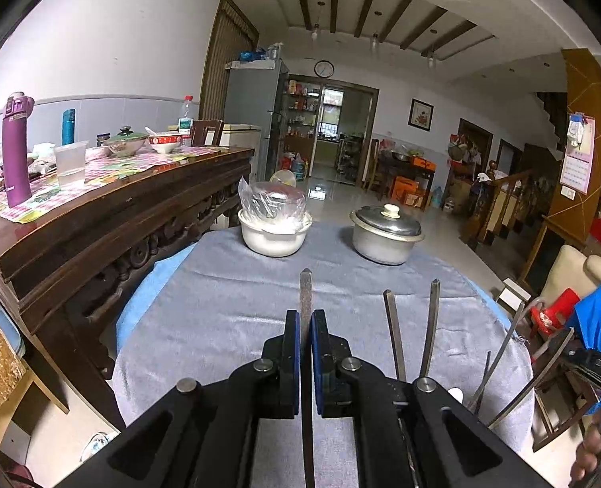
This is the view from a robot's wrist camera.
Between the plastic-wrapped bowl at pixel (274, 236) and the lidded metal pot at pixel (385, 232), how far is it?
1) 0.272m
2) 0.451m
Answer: 1) 0.272m
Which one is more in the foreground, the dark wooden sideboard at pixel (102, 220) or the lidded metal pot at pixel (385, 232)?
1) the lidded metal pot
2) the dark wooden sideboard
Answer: 2) the dark wooden sideboard
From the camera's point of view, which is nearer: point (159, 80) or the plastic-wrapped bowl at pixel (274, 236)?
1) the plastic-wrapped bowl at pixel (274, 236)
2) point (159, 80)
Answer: 1) the plastic-wrapped bowl at pixel (274, 236)
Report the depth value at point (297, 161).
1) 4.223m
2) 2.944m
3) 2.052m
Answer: 1) 4.223m
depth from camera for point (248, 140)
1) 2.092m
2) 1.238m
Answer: 1) 2.092m
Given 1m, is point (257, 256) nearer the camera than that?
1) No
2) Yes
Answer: 2) Yes
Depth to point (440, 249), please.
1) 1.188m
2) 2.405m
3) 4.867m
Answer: 2) 2.405m
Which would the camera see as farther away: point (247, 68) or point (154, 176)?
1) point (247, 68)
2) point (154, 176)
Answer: 1) point (247, 68)
